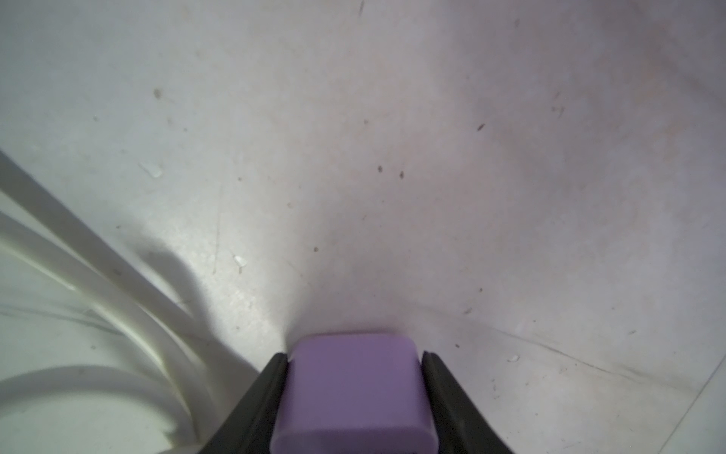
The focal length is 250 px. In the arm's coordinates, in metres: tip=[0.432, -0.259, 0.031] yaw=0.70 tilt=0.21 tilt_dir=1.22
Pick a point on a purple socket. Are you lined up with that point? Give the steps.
Purple socket: at (354, 394)
Where the gripper would land: (358, 367)
Gap right in the image ≈ -0.004 m
Gap up in the image ≈ 0.009 m (as if seen from straight overhead; perspective puts the point's pixel below the landing spot)
Image right, in the arm's axes = (cos(yaw), sin(yaw)) = (cos(0.70), sin(0.70)) = (0.765, 0.644)
Image up, in the arm's axes = (-sin(yaw), cos(yaw)) = (-0.644, 0.765)
Move = gap right × image right + gap up × image up = -0.004 × (0.765, 0.644) + 0.009 × (-0.644, 0.765) = (-0.009, 0.004) m
Target = tip + move = (0.432, -0.259) + (-0.009, 0.004) = (0.423, -0.255) m
Length of the move = √((-0.009)² + 0.004²) = 0.010 m
Lined up (within 0.02 m)? 0.010 < 0.02, so yes
